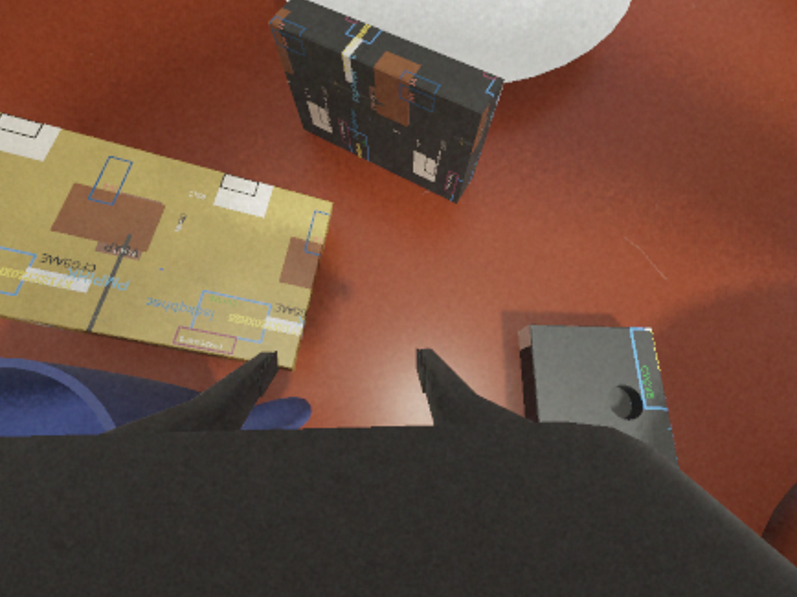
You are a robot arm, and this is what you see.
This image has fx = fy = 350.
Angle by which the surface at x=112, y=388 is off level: 89 degrees
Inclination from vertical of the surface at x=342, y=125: 0 degrees
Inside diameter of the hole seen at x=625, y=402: 1.5 centimeters
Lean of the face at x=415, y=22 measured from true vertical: 90 degrees
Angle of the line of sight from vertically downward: 18 degrees
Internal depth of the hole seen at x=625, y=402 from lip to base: 0.8 centimeters
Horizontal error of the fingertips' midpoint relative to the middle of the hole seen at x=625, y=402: 12.1 centimeters
